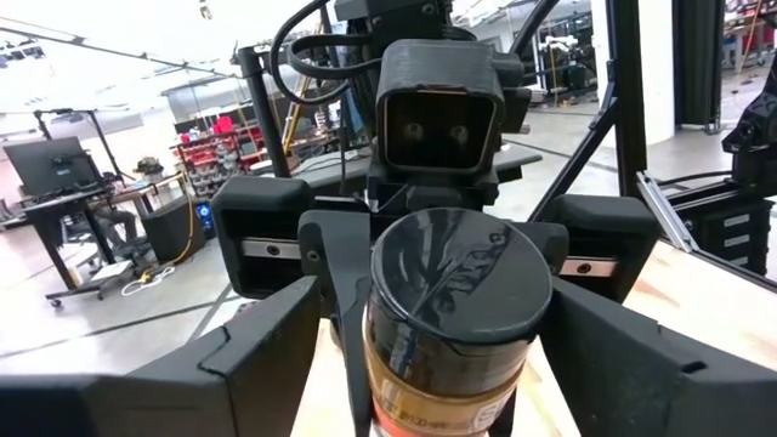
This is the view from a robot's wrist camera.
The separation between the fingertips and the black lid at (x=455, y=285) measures 22 millimeters.
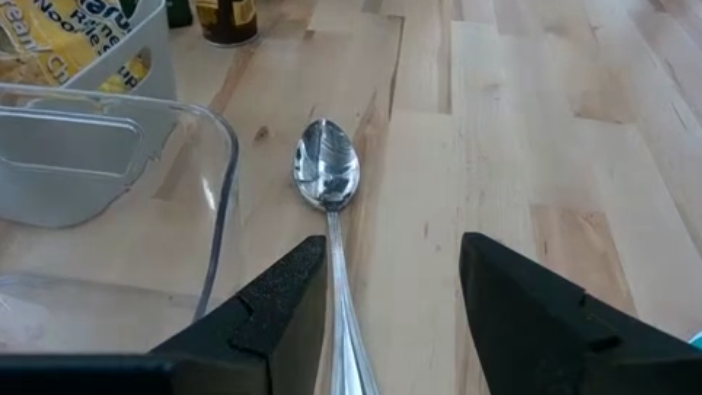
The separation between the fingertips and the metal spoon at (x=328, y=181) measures 160 millimeters.
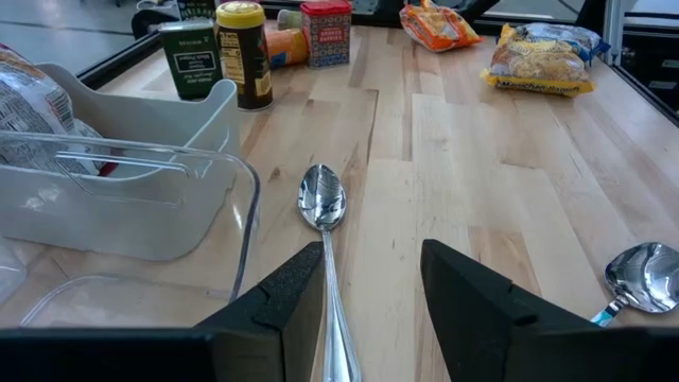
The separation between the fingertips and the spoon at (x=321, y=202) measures 165 millimeters.
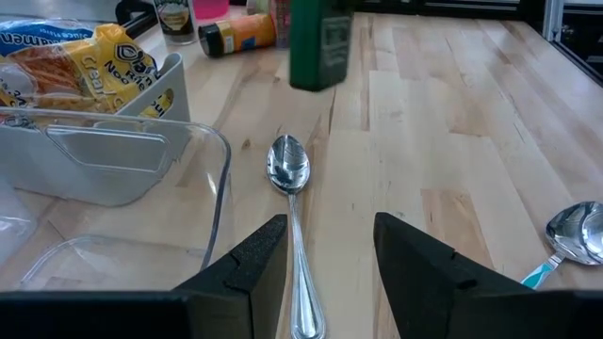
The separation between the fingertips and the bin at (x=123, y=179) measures 200 millimeters.
